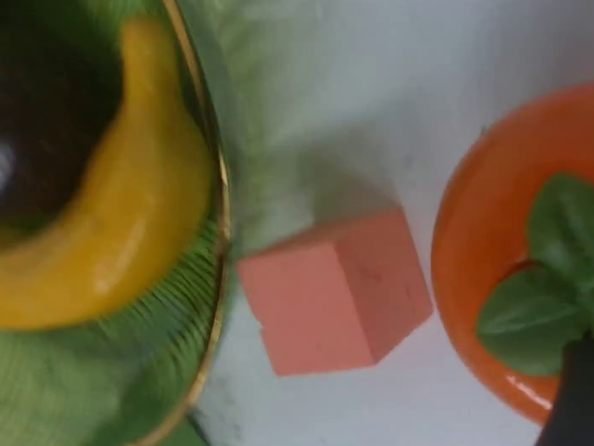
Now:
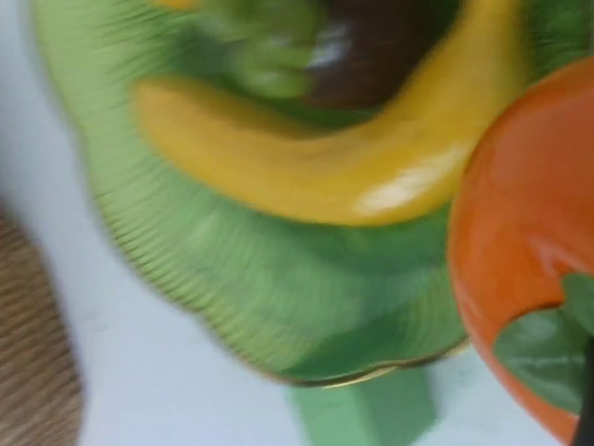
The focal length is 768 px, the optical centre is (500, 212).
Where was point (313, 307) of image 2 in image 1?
[80, 404]
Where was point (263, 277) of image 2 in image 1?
[30, 387]
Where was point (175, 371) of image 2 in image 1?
out of view
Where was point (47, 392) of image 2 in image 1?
out of view
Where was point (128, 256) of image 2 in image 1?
out of view
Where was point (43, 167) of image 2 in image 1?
out of view
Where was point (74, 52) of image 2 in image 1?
out of view
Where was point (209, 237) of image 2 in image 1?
out of view
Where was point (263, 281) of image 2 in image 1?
[31, 391]
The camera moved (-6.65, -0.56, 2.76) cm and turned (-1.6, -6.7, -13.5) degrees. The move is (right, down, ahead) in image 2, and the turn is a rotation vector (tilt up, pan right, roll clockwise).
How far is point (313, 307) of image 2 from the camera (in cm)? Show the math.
Same point in image 1: (80, 404)
Lens distortion: small
With the camera's turn undone = (80, 404) rotated by (1.6, 6.7, 13.5) degrees = (163, 285)
Disparity in x = 163 - 313 = -150 px
Pixels from centre = 163 - 500 = -337 px
Depth = (focal length × move right - pixels from centre × move ahead) / disparity = (768 × (-6.65) - (-337) × 2.76) / (-150) = (-5107.2 - (-930.12)) / (-150) = -4177.08 / (-150) = 27.8 cm
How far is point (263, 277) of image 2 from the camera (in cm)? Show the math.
Same point in image 1: (30, 387)
Lens distortion: small
With the camera's turn undone = (30, 387) rotated by (1.6, 6.7, 13.5) degrees = (124, 258)
Disparity in x = 124 - 263 = -139 px
Pixels from centre = 124 - 500 = -376 px
Depth = (focal length × move right - pixels from centre × move ahead) / disparity = (768 × (-6.65) - (-376) × 2.76) / (-139) = (-5107.2 - (-1037.76)) / (-139) = -4069.44 / (-139) = 29.3 cm
